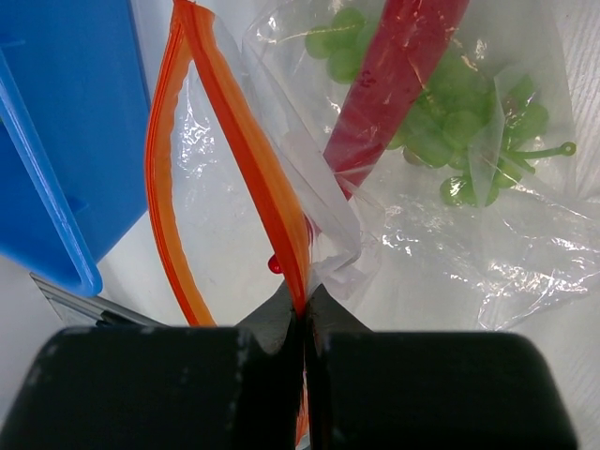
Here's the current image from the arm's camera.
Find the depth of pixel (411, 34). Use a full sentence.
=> Pixel (411, 34) appears at a camera distance of 20.8 cm.
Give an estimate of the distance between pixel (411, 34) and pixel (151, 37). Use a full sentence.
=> The actual distance between pixel (411, 34) and pixel (151, 37) is close to 21.8 cm.
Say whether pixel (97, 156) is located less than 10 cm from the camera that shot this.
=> no
